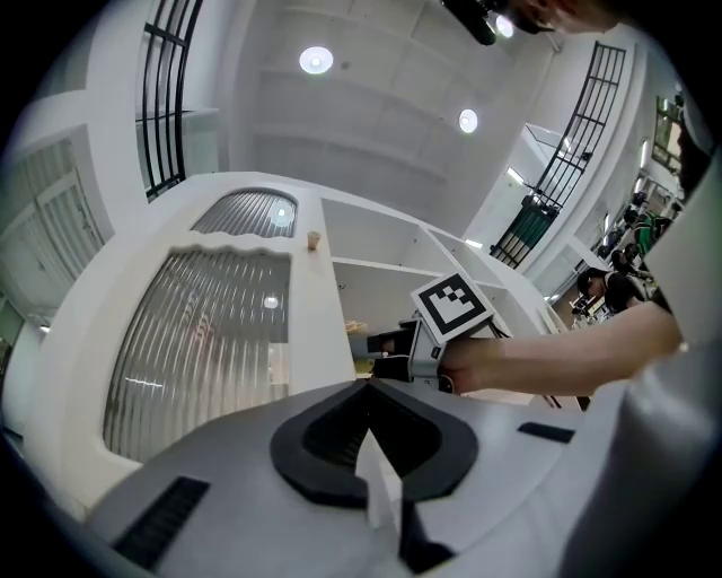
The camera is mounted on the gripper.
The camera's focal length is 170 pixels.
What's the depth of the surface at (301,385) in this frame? The depth of the surface at (301,385) is 12.4 centimetres.
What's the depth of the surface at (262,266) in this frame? The depth of the surface at (262,266) is 20.2 centimetres.
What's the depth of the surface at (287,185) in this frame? The depth of the surface at (287,185) is 41.5 centimetres.
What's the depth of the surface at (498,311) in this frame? The depth of the surface at (498,311) is 56.8 centimetres.
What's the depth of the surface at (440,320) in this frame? The depth of the surface at (440,320) is 15.5 centimetres.
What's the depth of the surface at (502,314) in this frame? The depth of the surface at (502,314) is 55.0 centimetres.
